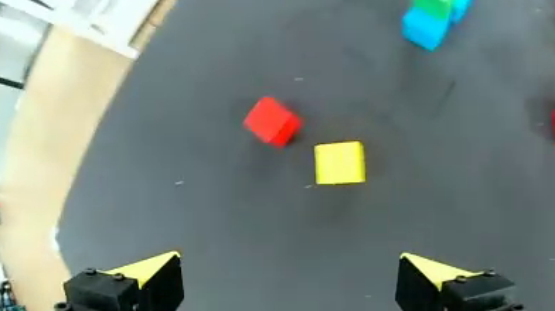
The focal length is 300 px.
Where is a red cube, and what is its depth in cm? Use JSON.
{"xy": [272, 122], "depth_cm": 24.3}
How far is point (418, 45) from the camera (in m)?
0.235
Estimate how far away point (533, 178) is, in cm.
18.5
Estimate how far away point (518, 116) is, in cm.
19.6
